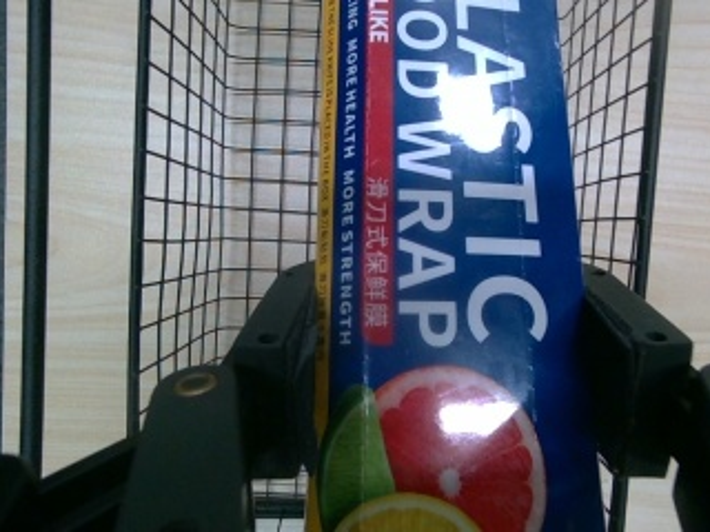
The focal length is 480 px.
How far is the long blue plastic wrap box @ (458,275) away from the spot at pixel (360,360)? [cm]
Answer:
2.1 centimeters
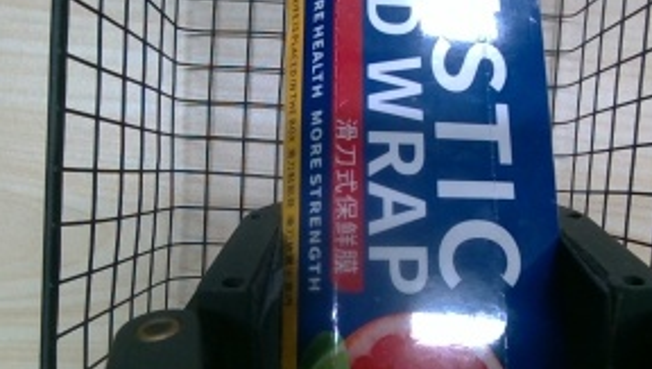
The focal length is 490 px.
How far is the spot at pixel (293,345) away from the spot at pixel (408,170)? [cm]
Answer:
3.4 centimeters
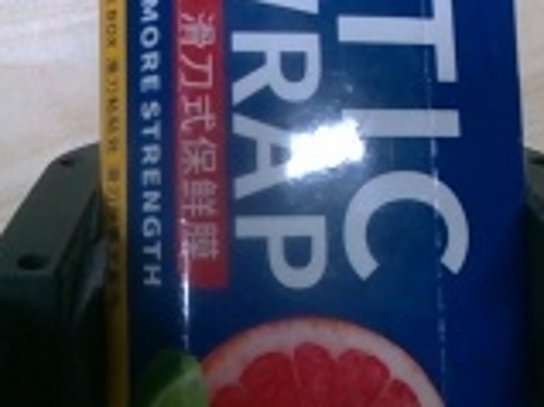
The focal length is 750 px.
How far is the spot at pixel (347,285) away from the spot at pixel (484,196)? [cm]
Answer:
1.9 centimeters
